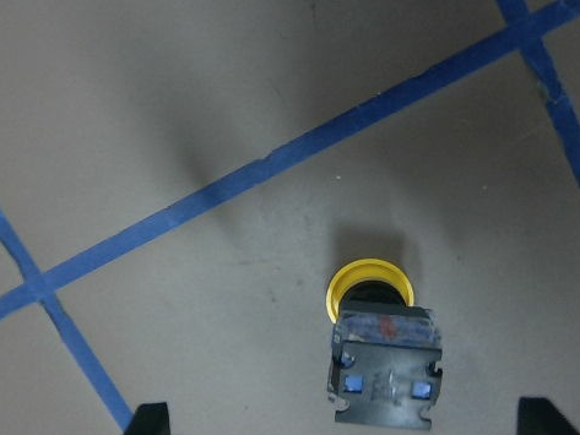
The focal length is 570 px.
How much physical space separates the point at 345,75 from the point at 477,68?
54 mm

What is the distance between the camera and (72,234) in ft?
0.836

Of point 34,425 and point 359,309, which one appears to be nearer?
point 359,309

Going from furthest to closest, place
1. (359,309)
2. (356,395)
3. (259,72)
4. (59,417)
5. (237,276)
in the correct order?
1. (59,417)
2. (237,276)
3. (259,72)
4. (359,309)
5. (356,395)

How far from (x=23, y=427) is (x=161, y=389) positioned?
0.238 ft

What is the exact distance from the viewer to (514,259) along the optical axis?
248mm

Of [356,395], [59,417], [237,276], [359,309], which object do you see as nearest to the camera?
[356,395]

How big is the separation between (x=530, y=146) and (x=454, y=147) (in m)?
0.031

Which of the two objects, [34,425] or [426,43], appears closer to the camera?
[426,43]

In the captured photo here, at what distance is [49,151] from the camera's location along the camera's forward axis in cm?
24.6

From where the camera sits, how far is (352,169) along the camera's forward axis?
242mm

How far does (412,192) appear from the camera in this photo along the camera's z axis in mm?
243

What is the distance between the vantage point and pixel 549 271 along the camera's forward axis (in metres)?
0.249

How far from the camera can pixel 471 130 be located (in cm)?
23.6

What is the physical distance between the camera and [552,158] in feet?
0.777

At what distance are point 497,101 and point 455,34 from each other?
3.2 centimetres

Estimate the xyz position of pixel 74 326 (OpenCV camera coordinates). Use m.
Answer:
(-0.100, 0.051, 0.266)

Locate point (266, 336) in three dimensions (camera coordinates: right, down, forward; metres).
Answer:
(-0.011, 0.055, 0.263)

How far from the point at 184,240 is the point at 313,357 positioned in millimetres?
80

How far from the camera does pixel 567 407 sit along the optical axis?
265 mm

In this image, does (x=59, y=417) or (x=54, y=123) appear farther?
(x=59, y=417)

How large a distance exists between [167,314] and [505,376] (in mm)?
158

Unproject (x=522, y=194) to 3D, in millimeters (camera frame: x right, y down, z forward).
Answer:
(99, -10, 241)
